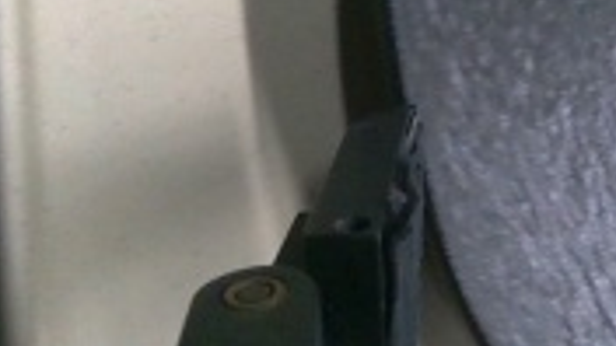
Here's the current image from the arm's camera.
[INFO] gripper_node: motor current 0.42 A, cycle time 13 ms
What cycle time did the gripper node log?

13 ms

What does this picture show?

A blurry close-up of a dark gripper part between a pale, smooth surface and a large grey, textured object with a curved edge.

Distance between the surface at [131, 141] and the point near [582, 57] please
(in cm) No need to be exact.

Approx. 11 centimeters

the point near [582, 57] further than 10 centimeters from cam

Yes

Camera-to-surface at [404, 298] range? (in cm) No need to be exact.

Approx. 8 centimeters

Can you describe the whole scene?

A black gripper part reaches up from the bottom of the frame, with a round fitting visible at its lower left. To the left is a smooth, cream-coloured surface with soft shadows, and the right side is filled by something grey with a rough texture. The image is blurry and taken from very close up.

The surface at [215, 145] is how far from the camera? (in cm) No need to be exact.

Approx. 12 centimeters

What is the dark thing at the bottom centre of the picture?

Probably part of the gripper

